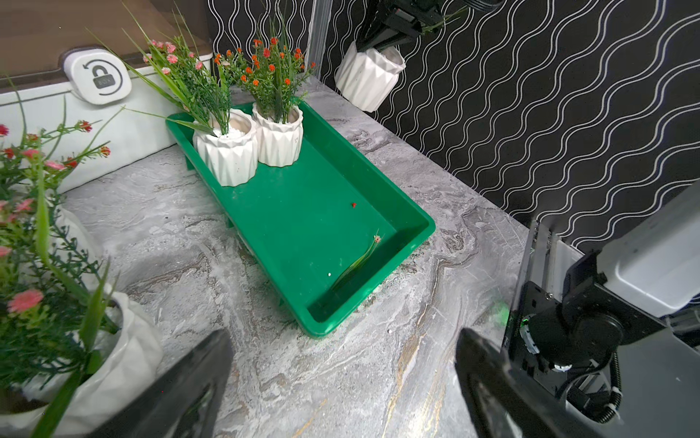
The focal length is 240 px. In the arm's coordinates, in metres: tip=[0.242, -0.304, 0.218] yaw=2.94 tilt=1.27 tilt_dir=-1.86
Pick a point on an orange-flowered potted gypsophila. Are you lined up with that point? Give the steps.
Orange-flowered potted gypsophila: at (273, 75)
Spot straight below the gripper: (286, 420)
Gap right in the image ≈ -0.095 m
Gap up in the image ≈ 0.350 m
Image right, in the arm's axes = (cos(yaw), sin(yaw)) = (cos(2.94), sin(2.94)) = (-0.980, 0.200)
Image up, in the arm's axes = (-sin(yaw), cos(yaw)) = (-0.200, -0.980)
Move = gap right * image right + gap up * image up = -0.095 * (-0.980, 0.200) + 0.350 * (-0.200, -0.980) = (0.023, -0.362) m
Target = tip + move = (0.242, -0.304) + (0.023, -0.362) = (0.265, -0.666) m
Distance to move = sqrt(0.023^2 + (-0.362)^2) = 0.363 m
Lined up (within 0.02 m)? 0.363 >= 0.02, so no
